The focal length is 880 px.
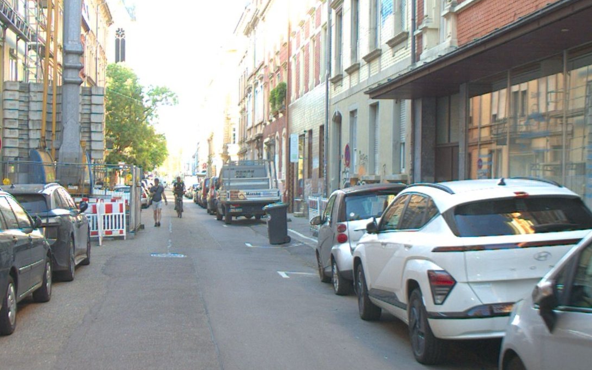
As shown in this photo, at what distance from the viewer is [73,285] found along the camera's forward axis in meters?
13.1

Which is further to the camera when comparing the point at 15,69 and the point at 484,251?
the point at 15,69

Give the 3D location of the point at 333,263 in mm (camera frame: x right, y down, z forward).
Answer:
(594, 1207, 14236)

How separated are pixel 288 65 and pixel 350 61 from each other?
613 inches

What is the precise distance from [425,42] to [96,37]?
4891 cm

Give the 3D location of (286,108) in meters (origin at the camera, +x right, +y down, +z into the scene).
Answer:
(-0.54, -3.84, 46.72)

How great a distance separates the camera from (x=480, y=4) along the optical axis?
17.6 metres

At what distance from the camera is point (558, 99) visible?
14.8 metres

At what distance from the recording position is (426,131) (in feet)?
70.1

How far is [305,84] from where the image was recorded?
41.9 meters

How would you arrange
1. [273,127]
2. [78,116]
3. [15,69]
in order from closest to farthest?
1. [78,116]
2. [15,69]
3. [273,127]

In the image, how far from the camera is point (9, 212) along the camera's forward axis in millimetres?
9419

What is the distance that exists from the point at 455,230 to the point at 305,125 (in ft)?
108

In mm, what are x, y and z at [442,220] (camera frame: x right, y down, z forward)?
(1313, 304, 8060)

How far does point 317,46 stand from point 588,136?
958 inches

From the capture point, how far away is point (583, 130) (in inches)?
529

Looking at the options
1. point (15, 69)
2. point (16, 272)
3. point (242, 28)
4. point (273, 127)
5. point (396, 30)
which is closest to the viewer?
point (16, 272)

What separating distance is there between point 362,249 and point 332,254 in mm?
3280

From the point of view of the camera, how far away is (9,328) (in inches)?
348

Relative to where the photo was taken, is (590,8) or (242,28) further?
(242,28)

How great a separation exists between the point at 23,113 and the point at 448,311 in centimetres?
2240

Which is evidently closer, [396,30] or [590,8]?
[590,8]

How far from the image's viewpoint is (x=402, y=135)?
24.1 metres
